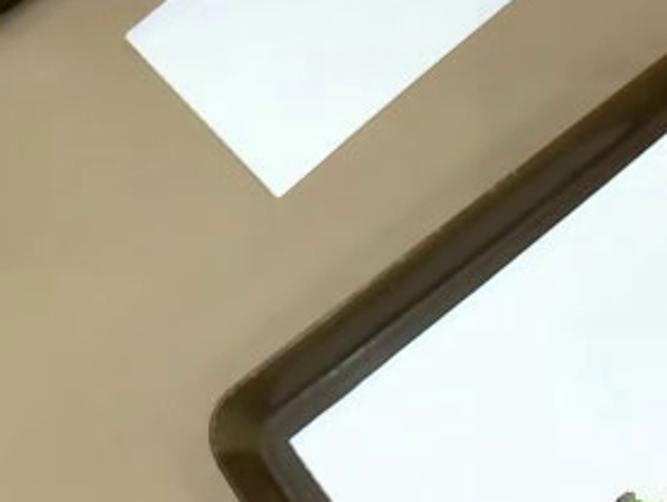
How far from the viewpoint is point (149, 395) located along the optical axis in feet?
1.75

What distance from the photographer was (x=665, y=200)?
0.48 metres

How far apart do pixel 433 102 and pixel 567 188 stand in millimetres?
112

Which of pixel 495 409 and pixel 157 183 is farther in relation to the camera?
pixel 157 183

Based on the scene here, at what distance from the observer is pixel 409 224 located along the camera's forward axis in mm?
529

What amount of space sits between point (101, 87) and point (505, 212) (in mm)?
331

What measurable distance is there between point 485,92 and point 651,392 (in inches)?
8.73

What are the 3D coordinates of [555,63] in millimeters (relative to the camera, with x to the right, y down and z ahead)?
(145, -123, 546)

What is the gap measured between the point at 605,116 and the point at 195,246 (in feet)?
0.89

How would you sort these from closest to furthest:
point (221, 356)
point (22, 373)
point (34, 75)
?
point (221, 356) → point (22, 373) → point (34, 75)

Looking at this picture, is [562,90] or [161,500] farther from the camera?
[562,90]

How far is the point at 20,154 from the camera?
0.64 metres

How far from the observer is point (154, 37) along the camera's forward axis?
2.127ft

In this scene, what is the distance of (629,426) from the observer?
441mm

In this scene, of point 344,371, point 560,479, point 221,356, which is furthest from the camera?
point 221,356

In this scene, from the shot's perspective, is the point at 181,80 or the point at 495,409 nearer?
the point at 495,409

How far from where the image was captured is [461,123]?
54.6 cm

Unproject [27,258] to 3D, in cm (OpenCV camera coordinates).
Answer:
(-22.1, 0.5, 60.0)

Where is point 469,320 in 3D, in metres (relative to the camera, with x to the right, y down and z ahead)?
(0.077, 0.040, 0.488)

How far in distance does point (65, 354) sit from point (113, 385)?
0.152 feet

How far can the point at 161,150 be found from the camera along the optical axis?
603 mm

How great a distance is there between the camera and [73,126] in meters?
0.64

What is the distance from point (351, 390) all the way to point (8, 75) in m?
0.41
